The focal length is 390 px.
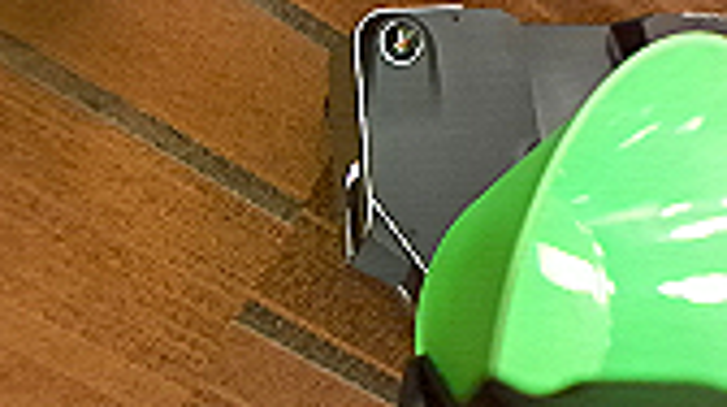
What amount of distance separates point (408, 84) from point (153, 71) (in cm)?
50.5

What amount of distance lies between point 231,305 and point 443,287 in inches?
25.19

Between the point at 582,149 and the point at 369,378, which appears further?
the point at 369,378

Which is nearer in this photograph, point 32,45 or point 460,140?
point 460,140

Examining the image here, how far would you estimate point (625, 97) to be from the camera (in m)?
0.15

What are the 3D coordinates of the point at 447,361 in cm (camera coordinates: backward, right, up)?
(-12.2, 2.6, -4.9)

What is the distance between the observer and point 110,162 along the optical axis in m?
0.69

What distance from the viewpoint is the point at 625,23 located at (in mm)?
564

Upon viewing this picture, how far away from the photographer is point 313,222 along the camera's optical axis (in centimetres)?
73.5

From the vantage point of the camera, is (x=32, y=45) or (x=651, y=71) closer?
(x=651, y=71)

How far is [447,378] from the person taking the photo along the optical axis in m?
0.12

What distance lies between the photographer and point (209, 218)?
0.71 meters

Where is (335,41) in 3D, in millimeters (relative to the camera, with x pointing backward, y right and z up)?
(-767, -55, 318)

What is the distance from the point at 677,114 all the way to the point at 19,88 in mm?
902

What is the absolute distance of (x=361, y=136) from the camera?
45.0 centimetres

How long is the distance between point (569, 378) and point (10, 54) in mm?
927

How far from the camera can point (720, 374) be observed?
186 millimetres
